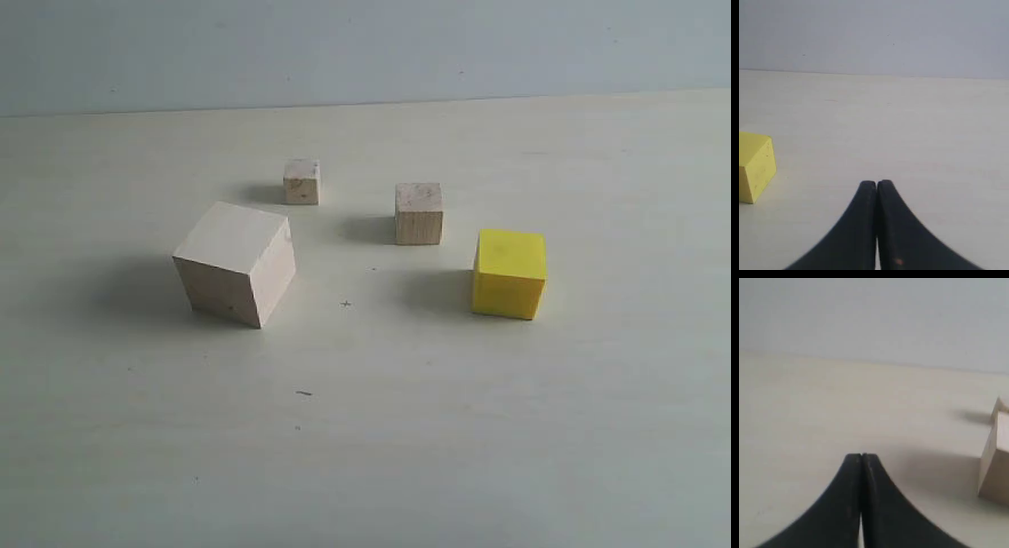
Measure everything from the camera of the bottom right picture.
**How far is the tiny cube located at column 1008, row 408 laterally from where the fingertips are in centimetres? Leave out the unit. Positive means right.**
25.0

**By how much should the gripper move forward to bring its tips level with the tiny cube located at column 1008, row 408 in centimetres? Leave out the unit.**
34.0

